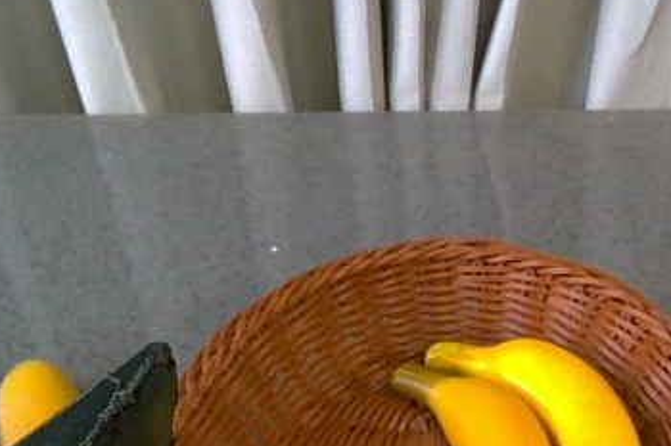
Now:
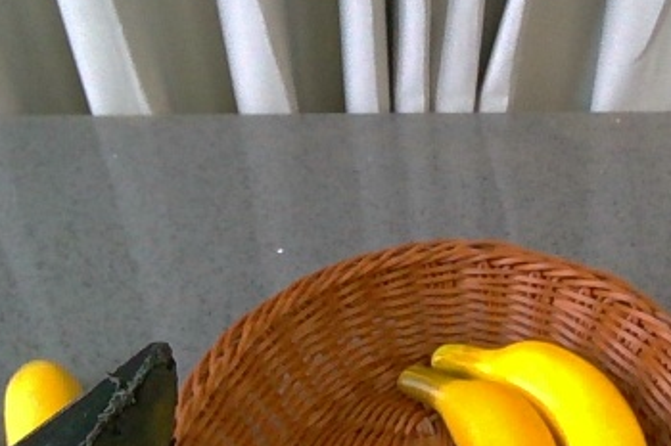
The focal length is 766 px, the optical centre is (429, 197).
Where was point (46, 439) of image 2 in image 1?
on the gripper
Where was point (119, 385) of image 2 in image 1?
on the gripper
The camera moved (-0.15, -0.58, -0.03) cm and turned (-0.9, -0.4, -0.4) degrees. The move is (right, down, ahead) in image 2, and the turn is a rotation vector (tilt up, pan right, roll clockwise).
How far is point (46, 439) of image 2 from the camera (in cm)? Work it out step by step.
Same point in image 1: it moves with the camera, so can't triangulate
Estimated depth ~ 7.7 cm
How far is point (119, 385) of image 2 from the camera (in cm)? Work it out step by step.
Same point in image 1: it moves with the camera, so can't triangulate
Estimated depth ~ 8.6 cm
